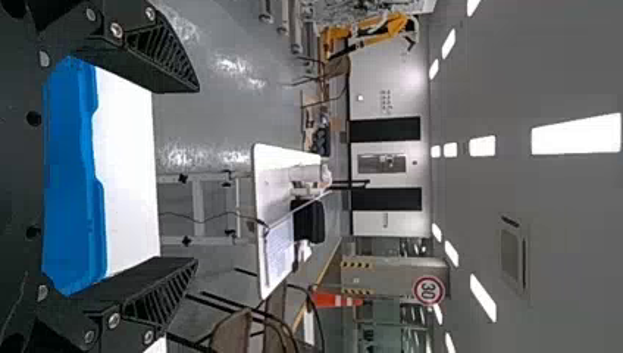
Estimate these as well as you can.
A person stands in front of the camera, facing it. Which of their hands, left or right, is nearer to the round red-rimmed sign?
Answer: Left.
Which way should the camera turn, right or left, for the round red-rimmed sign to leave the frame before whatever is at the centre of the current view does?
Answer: Left.
